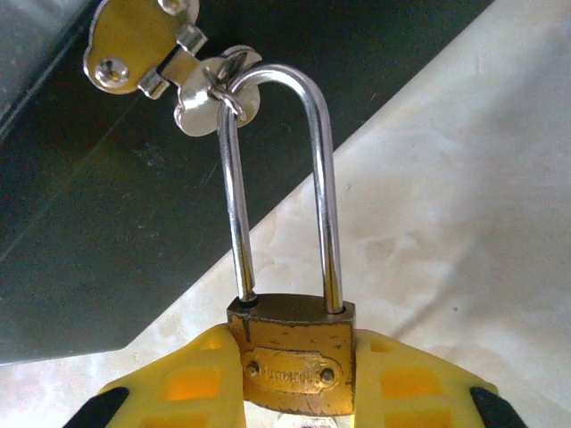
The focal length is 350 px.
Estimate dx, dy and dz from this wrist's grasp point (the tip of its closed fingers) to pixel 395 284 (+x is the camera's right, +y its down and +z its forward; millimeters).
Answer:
(32, -15, 12)

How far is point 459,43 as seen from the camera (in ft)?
0.37

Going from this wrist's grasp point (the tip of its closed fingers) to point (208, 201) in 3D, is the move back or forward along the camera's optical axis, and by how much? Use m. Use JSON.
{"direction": "forward", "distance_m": 0.019}

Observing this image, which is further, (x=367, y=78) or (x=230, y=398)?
(x=367, y=78)

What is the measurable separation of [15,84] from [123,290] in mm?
74

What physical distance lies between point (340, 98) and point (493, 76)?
0.153 ft

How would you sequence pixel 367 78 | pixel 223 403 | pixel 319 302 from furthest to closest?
pixel 367 78, pixel 319 302, pixel 223 403

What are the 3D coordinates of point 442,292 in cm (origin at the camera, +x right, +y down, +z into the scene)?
(4.4, 2.1, 9.9)

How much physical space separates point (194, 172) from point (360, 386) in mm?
69

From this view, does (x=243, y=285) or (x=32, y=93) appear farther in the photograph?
(x=243, y=285)

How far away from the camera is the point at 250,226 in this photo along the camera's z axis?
0.13m

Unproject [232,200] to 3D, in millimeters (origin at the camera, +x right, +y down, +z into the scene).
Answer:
(-13, -4, 84)

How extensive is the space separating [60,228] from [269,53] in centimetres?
6.9

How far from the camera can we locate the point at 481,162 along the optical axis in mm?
102

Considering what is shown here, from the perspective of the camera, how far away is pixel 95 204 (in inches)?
3.52

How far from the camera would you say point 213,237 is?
0.410 ft

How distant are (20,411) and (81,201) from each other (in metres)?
0.16

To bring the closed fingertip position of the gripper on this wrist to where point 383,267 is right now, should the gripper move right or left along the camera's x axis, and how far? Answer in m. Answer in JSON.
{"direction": "right", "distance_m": 0.029}

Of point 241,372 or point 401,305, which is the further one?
point 401,305

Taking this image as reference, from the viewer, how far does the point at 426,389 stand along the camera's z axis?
0.214 feet

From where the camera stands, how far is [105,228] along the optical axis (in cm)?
9.6

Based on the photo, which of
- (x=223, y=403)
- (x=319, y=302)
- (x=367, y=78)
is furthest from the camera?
(x=367, y=78)

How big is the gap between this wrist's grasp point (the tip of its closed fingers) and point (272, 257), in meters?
0.04

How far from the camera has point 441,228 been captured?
0.10m

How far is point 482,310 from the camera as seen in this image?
9.4cm

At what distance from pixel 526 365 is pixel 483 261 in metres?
0.03

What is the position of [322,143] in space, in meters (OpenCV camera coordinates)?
(0.008, -0.016, 0.076)
